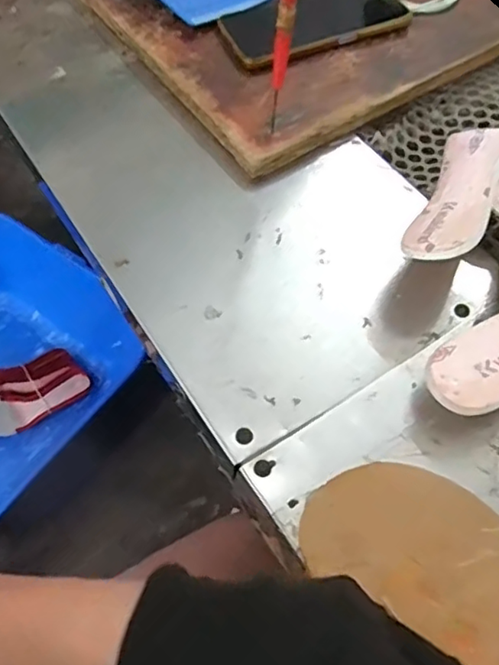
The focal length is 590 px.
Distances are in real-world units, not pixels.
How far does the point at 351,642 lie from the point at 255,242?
0.282 meters

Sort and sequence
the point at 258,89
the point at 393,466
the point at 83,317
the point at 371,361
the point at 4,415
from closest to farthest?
1. the point at 393,466
2. the point at 371,361
3. the point at 258,89
4. the point at 4,415
5. the point at 83,317

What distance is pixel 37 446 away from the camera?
109.3 cm

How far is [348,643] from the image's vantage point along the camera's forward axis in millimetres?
214

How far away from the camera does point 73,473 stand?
105.4cm

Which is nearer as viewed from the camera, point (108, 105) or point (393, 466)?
point (393, 466)

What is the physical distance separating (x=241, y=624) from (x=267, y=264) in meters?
0.258

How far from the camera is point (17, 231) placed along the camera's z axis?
1159mm

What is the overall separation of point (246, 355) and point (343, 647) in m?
0.202

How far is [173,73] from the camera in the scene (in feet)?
1.648

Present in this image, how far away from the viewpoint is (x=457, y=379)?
34.6 centimetres

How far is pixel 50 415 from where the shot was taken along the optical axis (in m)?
1.102

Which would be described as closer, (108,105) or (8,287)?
(108,105)

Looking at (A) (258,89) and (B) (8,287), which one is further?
(B) (8,287)

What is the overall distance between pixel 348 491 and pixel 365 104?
12.13 inches

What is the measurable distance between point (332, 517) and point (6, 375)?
919 mm

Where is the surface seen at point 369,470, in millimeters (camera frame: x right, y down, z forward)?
(70, 80, 349)

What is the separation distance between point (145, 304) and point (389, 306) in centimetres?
16.8

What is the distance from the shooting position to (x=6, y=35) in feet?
1.861

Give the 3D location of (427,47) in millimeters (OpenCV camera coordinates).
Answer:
(158, -253, 527)

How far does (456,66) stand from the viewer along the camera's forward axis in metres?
0.511

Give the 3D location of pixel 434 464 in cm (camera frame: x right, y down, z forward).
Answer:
(10.8, 7.7, 35.0)

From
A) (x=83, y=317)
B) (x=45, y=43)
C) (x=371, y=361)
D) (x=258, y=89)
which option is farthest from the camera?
(x=83, y=317)
